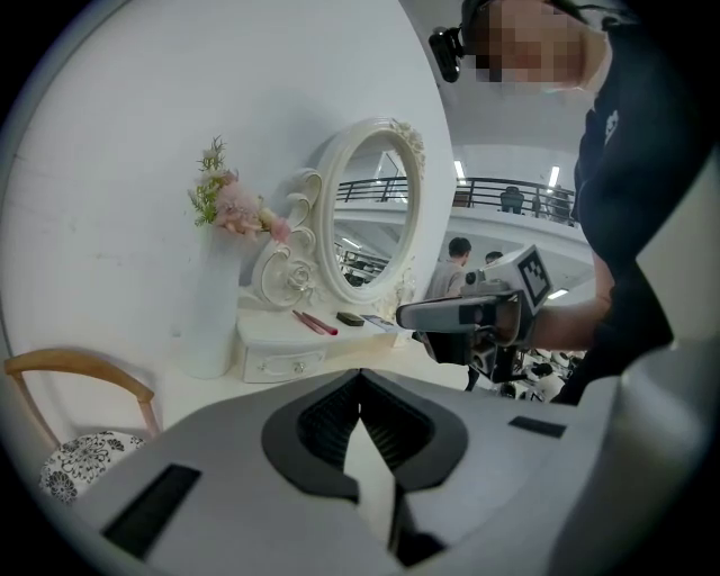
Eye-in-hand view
I'd like to know the distance between pixel x=281, y=163 and pixel x=259, y=312. I need it in m. Answer: 0.327 m
Does this frame include the drawer? (Y/N) Answer: Y
